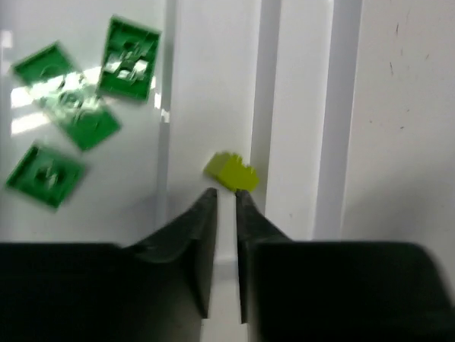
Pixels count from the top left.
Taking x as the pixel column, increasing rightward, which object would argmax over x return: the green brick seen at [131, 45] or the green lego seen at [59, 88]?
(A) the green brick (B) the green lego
A
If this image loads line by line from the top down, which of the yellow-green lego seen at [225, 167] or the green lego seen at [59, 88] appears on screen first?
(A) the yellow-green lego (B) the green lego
B
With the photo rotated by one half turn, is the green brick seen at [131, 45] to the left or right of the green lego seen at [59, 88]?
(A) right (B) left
B
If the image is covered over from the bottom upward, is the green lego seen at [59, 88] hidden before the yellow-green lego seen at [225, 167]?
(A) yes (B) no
B
